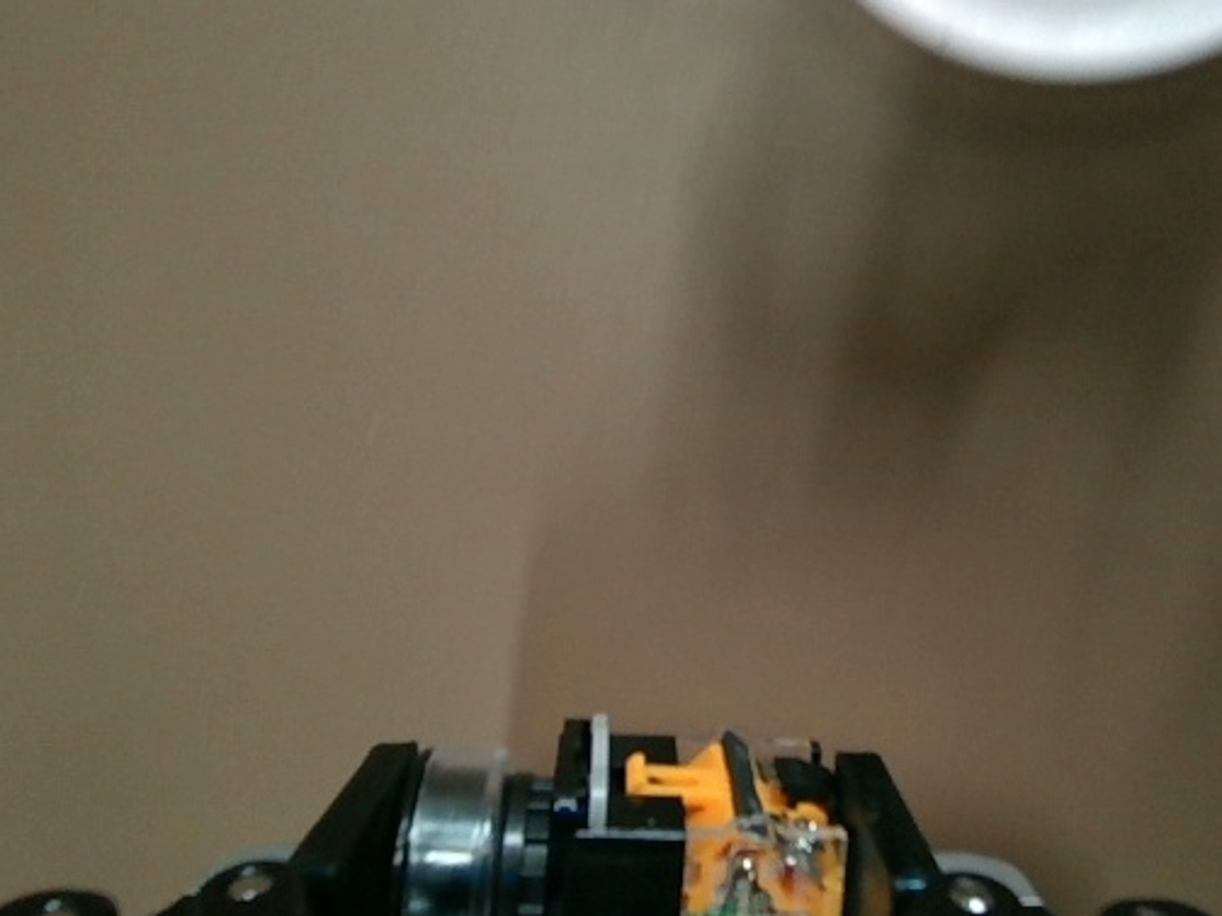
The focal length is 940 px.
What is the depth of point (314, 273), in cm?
32.2
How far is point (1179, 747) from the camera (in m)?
0.353
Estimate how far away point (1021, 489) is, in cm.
32.0
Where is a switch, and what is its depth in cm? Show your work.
Location: (693, 897)
Edges: (681, 899), (846, 857)
Size in the image = sqrt((846 - 681)^2 + (899 - 857)^2) = 170 px
Actual size ≈ 2.4 cm
Depth = focal length * actual size / size in the image = 940 * 2.4 / 170 = 13.3 cm
